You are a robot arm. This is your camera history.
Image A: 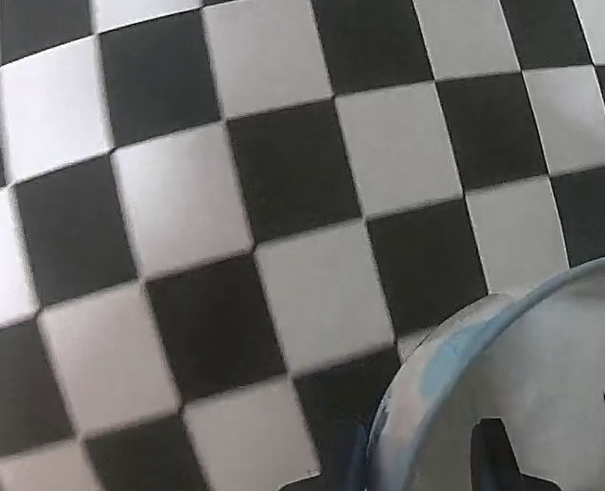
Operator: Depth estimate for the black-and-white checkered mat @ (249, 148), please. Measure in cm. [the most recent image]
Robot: Somewhere near 22 centimetres.
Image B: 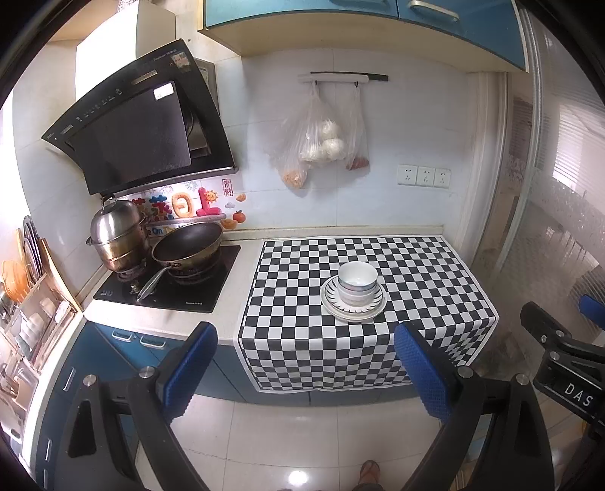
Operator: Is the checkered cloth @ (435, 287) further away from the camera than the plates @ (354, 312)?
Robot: Yes.
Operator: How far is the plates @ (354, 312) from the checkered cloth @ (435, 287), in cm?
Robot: Straight line: 34 centimetres.
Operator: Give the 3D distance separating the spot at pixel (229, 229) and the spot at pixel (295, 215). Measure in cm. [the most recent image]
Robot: My estimate is 32 centimetres.
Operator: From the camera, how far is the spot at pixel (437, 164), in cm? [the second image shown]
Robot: Close to 81 centimetres.
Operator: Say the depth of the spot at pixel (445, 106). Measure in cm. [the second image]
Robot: Close to 65 centimetres.
